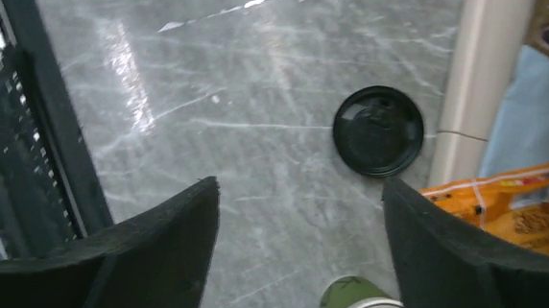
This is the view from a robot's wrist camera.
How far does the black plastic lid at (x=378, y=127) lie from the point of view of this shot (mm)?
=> About 390 mm
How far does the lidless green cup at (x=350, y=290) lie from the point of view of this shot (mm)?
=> About 344 mm
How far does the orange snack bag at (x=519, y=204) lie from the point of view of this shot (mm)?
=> About 356 mm
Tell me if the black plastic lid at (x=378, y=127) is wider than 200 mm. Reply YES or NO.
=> NO
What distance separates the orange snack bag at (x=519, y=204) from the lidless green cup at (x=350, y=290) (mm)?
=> About 179 mm
